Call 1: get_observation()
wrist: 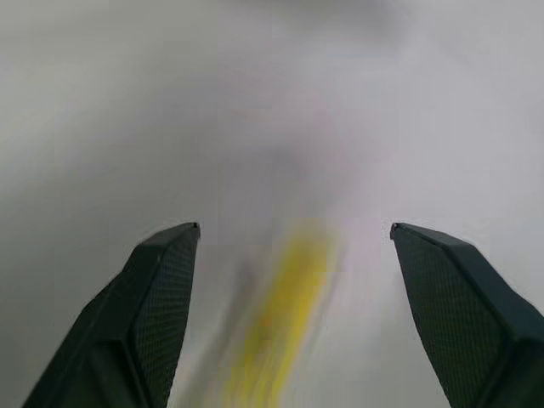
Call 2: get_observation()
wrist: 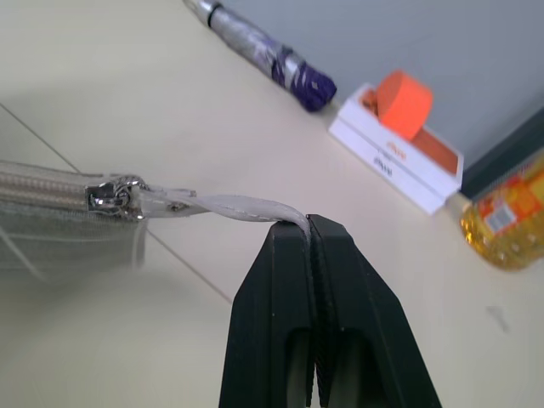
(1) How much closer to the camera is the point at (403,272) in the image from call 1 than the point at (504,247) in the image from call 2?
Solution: 31.5 cm
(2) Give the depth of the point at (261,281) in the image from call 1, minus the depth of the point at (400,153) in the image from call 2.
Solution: -31.0 cm
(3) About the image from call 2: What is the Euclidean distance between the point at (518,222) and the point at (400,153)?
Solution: 15.8 cm
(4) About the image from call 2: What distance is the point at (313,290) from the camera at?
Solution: 6.7 cm
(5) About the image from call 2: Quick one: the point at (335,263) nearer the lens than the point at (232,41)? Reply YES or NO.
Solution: YES
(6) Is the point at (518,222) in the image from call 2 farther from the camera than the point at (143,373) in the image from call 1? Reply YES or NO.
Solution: YES
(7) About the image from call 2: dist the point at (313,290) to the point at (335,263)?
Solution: 0.8 cm
